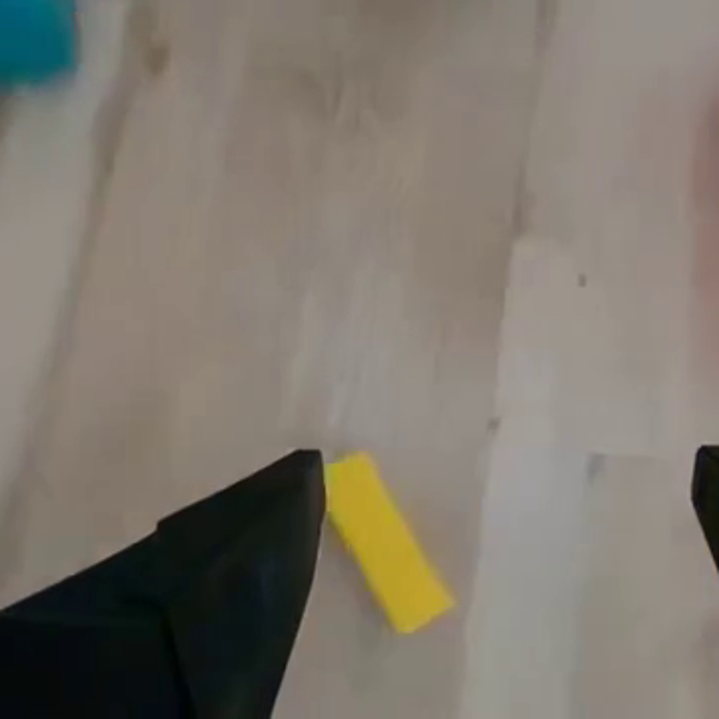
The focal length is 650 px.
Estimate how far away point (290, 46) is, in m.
0.318
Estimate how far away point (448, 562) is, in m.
0.282
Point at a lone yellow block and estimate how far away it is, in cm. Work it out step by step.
Pixel: (388, 544)
Edge pixels: (333, 460), (429, 624)
Size in pixels = sqrt((429 - 333)**2 + (624 - 460)**2) = 190 px
True size ~ 7.7 cm
Depth = focal length * true size / size in pixels = 650 * 7.7 / 190 = 26.3 cm
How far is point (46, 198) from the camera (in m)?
0.284
